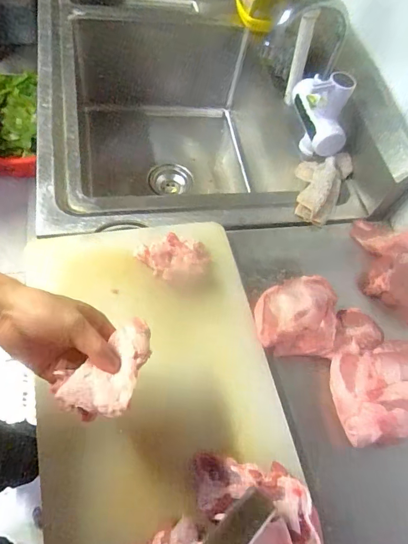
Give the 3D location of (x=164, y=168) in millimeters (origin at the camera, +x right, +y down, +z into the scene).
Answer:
(-97, -257, 1022)

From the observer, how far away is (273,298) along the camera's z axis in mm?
575

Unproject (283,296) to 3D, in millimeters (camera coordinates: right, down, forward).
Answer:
(111, 34, 572)

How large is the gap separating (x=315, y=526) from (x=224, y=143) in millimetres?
922

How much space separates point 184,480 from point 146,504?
4.6 cm

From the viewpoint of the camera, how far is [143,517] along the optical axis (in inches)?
16.67

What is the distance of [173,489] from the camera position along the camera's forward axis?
0.45 meters

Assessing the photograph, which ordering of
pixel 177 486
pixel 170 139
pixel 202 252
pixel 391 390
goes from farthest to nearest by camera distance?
1. pixel 170 139
2. pixel 202 252
3. pixel 391 390
4. pixel 177 486

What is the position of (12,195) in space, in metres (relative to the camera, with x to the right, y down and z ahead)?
(-0.710, -0.284, 1.526)

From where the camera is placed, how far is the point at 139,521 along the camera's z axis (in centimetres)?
42.1

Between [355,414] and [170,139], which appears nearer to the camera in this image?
[355,414]

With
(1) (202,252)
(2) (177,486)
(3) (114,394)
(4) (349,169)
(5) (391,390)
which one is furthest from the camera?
(4) (349,169)

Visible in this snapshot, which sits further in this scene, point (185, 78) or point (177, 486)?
point (185, 78)

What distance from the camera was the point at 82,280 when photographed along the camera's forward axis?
1.833 ft

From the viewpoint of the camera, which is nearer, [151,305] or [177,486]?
[177,486]

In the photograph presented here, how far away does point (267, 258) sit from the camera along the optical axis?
0.66 meters

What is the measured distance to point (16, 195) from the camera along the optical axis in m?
1.53

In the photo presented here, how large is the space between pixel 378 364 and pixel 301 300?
0.13 metres

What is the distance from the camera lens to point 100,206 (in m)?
0.66

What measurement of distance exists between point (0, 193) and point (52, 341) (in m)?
1.36

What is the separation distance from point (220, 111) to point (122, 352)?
0.91 meters

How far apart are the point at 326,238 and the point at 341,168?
0.15 meters

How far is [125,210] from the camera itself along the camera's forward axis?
0.65 meters
